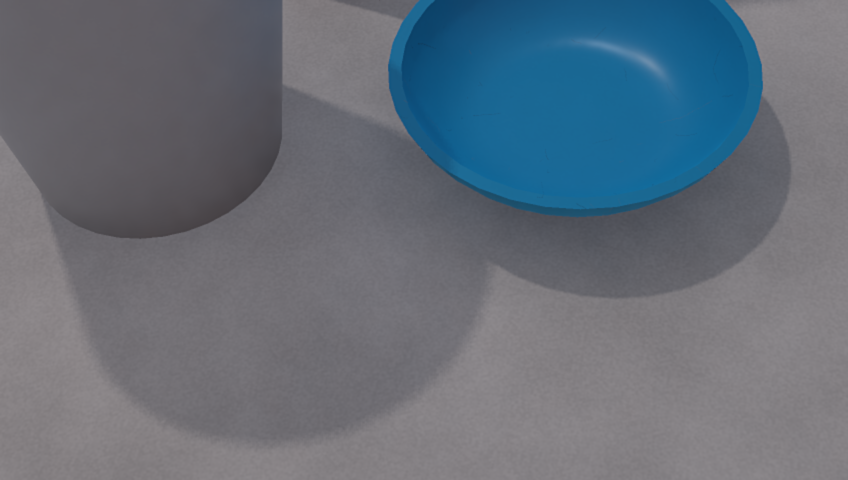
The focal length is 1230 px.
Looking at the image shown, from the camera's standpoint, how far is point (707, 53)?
284 mm

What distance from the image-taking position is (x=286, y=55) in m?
0.31

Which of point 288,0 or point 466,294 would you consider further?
point 288,0

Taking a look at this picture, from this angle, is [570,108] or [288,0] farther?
[288,0]

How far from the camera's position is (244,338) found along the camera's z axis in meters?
0.26

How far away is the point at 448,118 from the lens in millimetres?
283

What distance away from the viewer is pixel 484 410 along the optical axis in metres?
0.24

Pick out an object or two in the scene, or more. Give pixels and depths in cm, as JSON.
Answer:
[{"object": "bowl", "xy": [576, 97], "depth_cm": 28.9}]

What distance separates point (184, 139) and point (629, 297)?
3.83 inches

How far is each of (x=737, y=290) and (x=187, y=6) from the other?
0.13 m

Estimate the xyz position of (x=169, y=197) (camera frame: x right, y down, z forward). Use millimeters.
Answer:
(-54, -9, 261)

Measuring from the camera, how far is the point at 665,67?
291 mm

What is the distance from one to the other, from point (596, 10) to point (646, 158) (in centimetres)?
4.5

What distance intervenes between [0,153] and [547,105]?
129 mm

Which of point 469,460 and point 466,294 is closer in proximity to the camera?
point 469,460

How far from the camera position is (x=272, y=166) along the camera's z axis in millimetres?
285

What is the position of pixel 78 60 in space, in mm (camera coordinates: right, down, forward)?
(-61, -32, 219)

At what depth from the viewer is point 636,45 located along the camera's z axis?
0.30m
